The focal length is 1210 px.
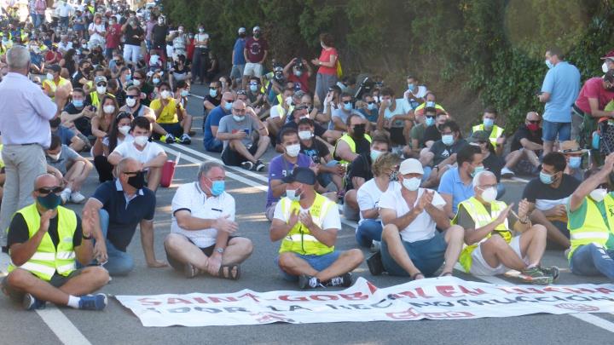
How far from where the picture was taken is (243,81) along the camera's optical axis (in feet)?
103

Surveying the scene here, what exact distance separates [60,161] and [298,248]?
5.83m

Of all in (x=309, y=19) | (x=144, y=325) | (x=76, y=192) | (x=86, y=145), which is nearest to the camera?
(x=144, y=325)

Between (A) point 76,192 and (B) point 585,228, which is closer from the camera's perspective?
(B) point 585,228

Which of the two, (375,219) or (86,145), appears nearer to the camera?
(375,219)

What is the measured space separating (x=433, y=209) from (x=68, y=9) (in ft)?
147

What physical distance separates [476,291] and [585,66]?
1067 cm

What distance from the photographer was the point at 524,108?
22484 mm

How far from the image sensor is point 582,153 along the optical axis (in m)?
14.2

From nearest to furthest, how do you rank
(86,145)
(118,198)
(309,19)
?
1. (118,198)
2. (86,145)
3. (309,19)

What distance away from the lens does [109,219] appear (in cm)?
1168

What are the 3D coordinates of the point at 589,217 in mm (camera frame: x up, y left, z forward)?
(-448, -2803, 11961)

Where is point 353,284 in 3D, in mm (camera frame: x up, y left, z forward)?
(-1042, -433, 11250)

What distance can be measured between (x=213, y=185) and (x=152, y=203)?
68 centimetres

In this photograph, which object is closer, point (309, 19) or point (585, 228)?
point (585, 228)

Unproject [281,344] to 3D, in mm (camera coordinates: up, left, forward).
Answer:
(-1289, 188, 9023)

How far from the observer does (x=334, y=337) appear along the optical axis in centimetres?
925

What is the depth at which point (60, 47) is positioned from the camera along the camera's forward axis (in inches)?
1700

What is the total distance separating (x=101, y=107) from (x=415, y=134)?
505 cm

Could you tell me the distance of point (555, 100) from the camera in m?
18.2

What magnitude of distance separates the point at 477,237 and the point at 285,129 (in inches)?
170

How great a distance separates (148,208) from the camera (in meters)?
11.8

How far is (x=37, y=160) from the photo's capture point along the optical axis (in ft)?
39.8
